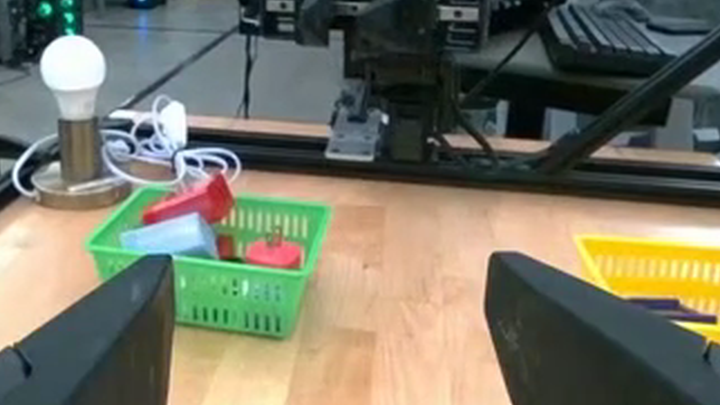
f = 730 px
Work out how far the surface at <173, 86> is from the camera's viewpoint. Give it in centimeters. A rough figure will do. 364 cm
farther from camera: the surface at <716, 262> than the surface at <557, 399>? yes
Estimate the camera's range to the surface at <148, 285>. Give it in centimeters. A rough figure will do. 9 cm
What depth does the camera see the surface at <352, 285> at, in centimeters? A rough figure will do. 56 cm
